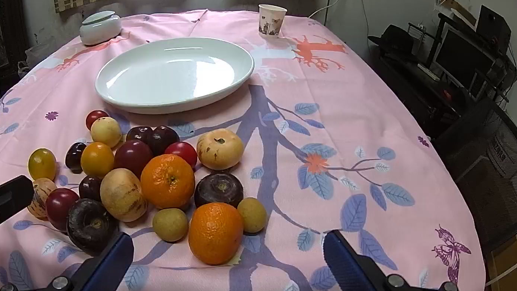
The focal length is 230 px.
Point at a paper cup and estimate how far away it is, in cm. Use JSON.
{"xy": [270, 14], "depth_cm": 46.3}
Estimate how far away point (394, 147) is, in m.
0.253
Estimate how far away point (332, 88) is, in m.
0.344
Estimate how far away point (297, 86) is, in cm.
34.3
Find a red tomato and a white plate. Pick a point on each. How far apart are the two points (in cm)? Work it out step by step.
Red tomato: pixel (181, 149), depth ≈ 21.6 cm
White plate: pixel (165, 76), depth ≈ 35.0 cm
Offset in the image plane ≈ 14.7 cm
Depth offset = 35.0 - 21.6 = 13.4 cm
Straight-line distance = √(offset in the image plane² + depth offset²) = √(14.7² + 13.4²) = 19.9 cm
